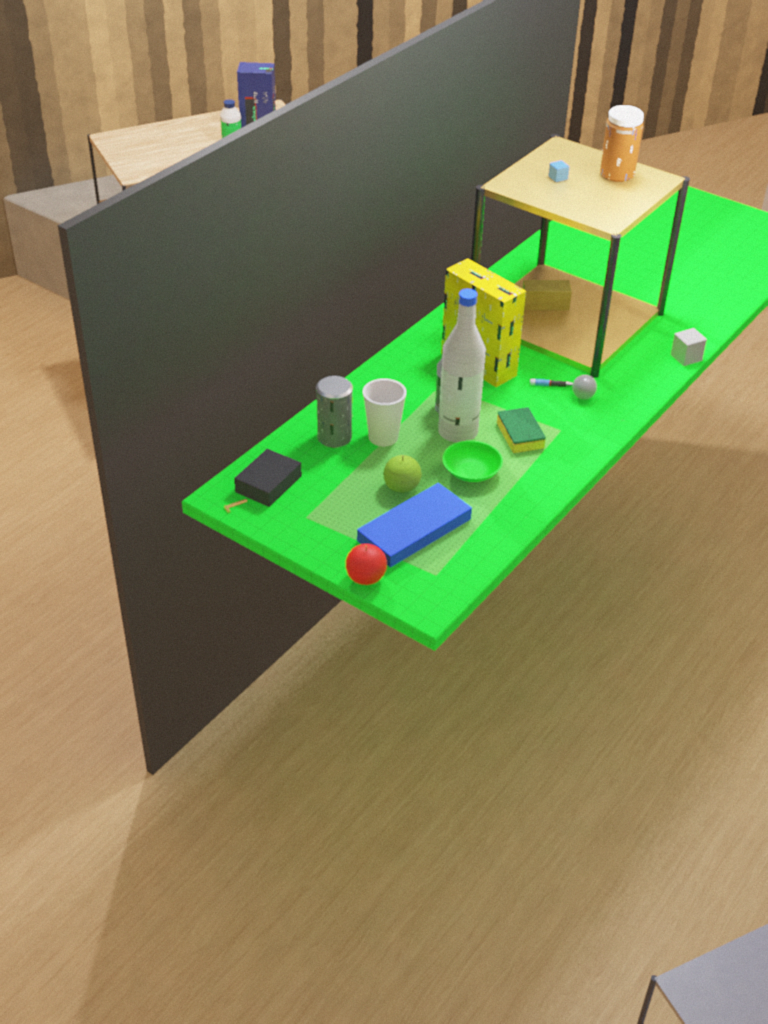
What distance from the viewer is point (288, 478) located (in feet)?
7.633

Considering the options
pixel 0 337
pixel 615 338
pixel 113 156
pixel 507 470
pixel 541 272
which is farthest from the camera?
pixel 0 337

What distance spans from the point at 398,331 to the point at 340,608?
2.514ft

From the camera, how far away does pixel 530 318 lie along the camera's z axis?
2745mm

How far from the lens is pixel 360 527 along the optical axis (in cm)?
223.1

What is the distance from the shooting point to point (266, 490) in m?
2.287

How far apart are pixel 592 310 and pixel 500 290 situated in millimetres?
363

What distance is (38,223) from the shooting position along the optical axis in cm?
434.8

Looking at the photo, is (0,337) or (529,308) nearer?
(529,308)

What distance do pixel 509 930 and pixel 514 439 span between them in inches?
41.45

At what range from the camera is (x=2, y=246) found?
4.505 m

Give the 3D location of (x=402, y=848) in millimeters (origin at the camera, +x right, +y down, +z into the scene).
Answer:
(41, 738, 2874)

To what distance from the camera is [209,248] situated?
238.4 centimetres

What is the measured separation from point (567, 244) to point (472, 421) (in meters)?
0.772

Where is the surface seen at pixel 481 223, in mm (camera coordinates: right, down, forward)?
(192, -569, 2585)

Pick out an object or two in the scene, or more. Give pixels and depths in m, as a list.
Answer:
- block (558, 171): 2.547 m

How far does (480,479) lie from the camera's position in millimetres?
2335

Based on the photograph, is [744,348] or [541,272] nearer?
[541,272]
